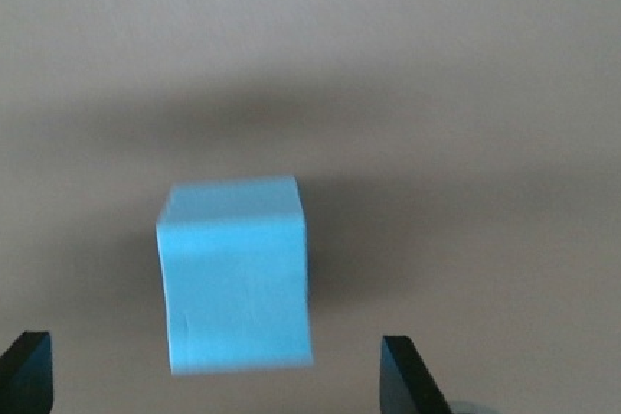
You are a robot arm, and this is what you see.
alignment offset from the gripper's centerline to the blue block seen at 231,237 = 0.2 cm right, 2.2 cm up
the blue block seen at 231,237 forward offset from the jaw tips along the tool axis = 4.0 cm
